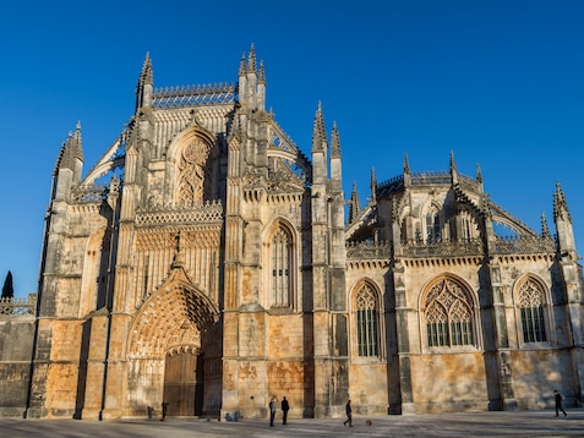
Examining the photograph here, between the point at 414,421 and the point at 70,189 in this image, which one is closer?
the point at 414,421

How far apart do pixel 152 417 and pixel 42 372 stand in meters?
6.76

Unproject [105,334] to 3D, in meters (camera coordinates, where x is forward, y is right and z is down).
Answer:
(30.28, -9.98, 6.23)

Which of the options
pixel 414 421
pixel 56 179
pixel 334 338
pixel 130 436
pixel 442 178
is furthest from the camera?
pixel 442 178

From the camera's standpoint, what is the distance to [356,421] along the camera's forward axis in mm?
26064

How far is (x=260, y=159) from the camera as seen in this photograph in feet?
112

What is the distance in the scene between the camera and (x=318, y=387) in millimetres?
28169

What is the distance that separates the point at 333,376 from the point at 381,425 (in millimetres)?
5701

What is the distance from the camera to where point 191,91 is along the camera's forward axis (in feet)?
122

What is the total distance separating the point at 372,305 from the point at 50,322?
18.4 m

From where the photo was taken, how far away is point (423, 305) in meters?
33.0

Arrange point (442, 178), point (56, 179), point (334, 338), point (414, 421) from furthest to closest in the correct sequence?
point (442, 178), point (56, 179), point (334, 338), point (414, 421)

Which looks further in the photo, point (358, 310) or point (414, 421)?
point (358, 310)

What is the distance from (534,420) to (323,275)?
12.4 meters

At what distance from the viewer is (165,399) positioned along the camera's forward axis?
30146 millimetres

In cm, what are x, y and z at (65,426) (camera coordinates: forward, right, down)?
(2475, -992, 911)

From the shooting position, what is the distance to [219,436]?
63.7 ft

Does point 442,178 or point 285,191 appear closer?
point 285,191

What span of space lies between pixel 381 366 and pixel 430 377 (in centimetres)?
287

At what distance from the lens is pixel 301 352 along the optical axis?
29357 mm

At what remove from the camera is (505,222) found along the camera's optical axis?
37020mm

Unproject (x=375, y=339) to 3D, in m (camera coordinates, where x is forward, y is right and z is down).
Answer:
(32.67, 4.97, 7.19)

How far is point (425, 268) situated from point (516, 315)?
594 centimetres
